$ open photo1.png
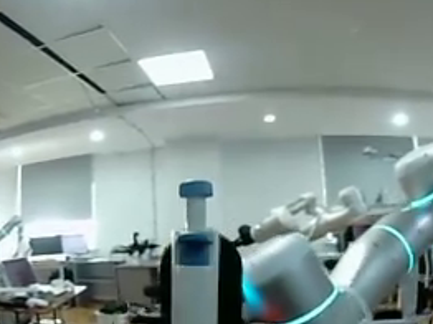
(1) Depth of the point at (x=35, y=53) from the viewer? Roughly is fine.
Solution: From the lens, the point at (x=35, y=53) is about 8 feet away.
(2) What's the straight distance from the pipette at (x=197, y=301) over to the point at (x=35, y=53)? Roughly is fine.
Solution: The point at (x=35, y=53) lies at a distance from the pipette at (x=197, y=301) of about 10 feet.
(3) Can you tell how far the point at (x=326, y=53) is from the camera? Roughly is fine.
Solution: Looking through the camera, the point at (x=326, y=53) is about 10 feet away.
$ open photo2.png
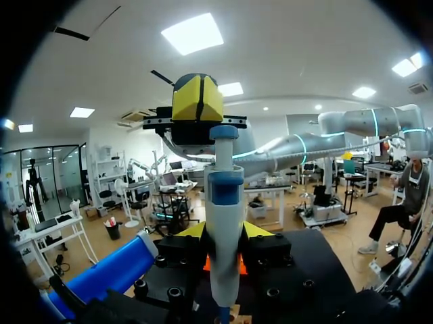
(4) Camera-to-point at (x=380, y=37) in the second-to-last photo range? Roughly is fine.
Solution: The point at (x=380, y=37) in the second-to-last photo sits 9 feet from the camera.
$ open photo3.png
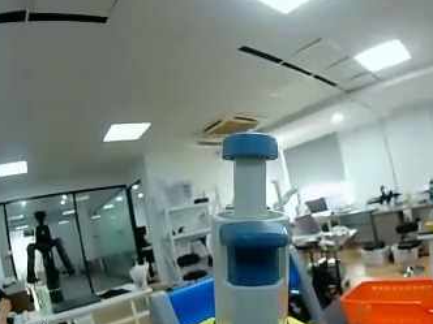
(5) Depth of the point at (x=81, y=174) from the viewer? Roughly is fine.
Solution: Relative to the camera, the point at (x=81, y=174) sits at a depth of 18 feet.
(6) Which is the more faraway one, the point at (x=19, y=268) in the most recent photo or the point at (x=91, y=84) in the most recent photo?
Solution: Of the point at (x=19, y=268) in the most recent photo and the point at (x=91, y=84) in the most recent photo, the more remote from the camera is the point at (x=19, y=268) in the most recent photo.
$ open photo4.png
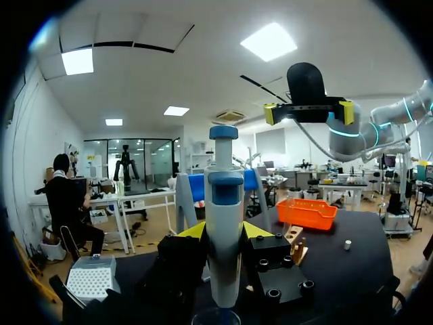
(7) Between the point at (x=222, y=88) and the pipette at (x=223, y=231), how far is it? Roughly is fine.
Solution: The Euclidean distance from the pipette at (x=223, y=231) to the point at (x=222, y=88) measures 10 feet.
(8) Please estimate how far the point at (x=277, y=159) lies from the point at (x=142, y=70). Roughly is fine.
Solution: Between the point at (x=277, y=159) and the point at (x=142, y=70), the distance is 18 feet.
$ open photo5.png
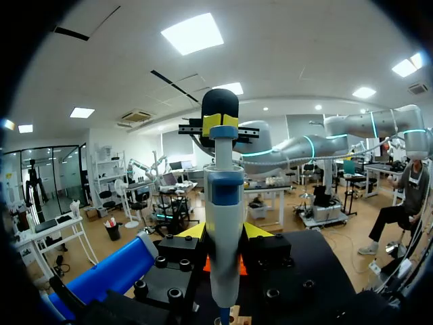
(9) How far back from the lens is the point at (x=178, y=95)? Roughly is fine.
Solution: The point at (x=178, y=95) sits 9 feet from the camera.
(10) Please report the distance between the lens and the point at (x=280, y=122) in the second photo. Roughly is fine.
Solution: In camera coordinates, the point at (x=280, y=122) in the second photo has a depth of 16 feet.
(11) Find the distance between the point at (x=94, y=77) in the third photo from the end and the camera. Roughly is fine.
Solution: The camera is separated from the point at (x=94, y=77) in the third photo from the end by 8 feet.
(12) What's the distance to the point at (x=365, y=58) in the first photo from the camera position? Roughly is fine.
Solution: In camera coordinates, the point at (x=365, y=58) in the first photo has a depth of 10 feet.
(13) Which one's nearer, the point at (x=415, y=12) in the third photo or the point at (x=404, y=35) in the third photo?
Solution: Measured from the camera, the closer of the point at (x=415, y=12) in the third photo and the point at (x=404, y=35) in the third photo is the point at (x=415, y=12) in the third photo.
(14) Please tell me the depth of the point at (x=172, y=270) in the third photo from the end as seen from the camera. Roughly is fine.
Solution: From where the picture was taken, the point at (x=172, y=270) in the third photo from the end is about 15 feet away.
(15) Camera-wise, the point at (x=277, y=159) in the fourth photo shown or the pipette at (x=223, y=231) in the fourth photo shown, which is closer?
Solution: Of the point at (x=277, y=159) in the fourth photo shown and the pipette at (x=223, y=231) in the fourth photo shown, the lower depth value goes to the pipette at (x=223, y=231) in the fourth photo shown.
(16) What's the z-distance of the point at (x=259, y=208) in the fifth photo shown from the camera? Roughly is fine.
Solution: Relative to the camera, the point at (x=259, y=208) in the fifth photo shown sits at a depth of 8 feet.
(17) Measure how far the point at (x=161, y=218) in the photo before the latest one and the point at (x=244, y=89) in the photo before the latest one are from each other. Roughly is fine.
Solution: Measured point to point, the point at (x=161, y=218) in the photo before the latest one and the point at (x=244, y=89) in the photo before the latest one are 11 feet apart.
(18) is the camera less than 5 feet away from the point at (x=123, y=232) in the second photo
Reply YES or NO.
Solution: NO
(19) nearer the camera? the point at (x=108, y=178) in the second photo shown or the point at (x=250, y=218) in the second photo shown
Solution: Looking at the point at (x=108, y=178) in the second photo shown and the point at (x=250, y=218) in the second photo shown, what sits nearer the lens is the point at (x=250, y=218) in the second photo shown.
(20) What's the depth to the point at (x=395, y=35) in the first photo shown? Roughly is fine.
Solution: The point at (x=395, y=35) in the first photo shown lies at roughly 8 feet from the camera.
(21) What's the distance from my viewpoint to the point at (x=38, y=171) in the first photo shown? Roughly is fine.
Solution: The photo places the point at (x=38, y=171) in the first photo shown at a depth of 19 feet.
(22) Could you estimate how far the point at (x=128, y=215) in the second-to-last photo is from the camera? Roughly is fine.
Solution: From where the picture was taken, the point at (x=128, y=215) in the second-to-last photo is about 9 feet away.
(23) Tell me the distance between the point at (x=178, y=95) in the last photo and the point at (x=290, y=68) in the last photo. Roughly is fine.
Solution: The vector from the point at (x=178, y=95) in the last photo to the point at (x=290, y=68) in the last photo has a length of 8 feet.
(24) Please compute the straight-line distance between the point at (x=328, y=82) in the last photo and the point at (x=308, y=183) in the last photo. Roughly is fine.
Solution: The actual distance between the point at (x=328, y=82) in the last photo and the point at (x=308, y=183) in the last photo is close to 11 feet.
